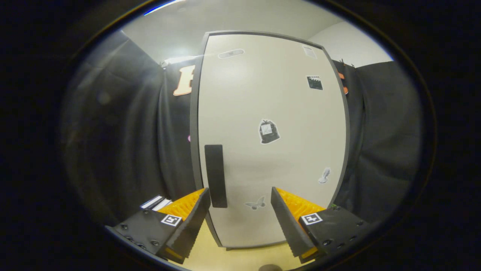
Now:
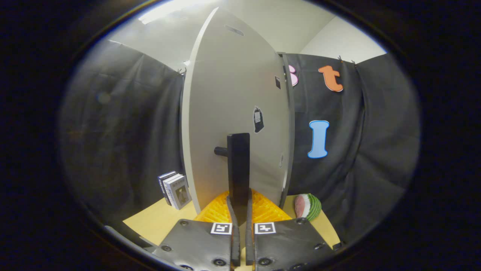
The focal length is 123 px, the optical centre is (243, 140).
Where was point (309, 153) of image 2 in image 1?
hidden
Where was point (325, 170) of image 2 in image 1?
hidden
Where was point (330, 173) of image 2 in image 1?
hidden
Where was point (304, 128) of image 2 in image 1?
hidden
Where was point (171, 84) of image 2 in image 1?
[151, 78]
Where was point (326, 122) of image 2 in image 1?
hidden
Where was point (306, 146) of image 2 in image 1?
hidden
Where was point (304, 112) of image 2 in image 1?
hidden
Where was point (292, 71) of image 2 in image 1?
hidden
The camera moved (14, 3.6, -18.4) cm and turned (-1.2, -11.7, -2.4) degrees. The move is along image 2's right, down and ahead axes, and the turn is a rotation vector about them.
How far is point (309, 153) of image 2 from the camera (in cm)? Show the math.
In image 1: hidden, so can't triangulate
Estimated depth ≈ 73.9 cm
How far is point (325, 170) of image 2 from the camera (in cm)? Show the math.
In image 1: hidden, so can't triangulate
Estimated depth ≈ 71.7 cm
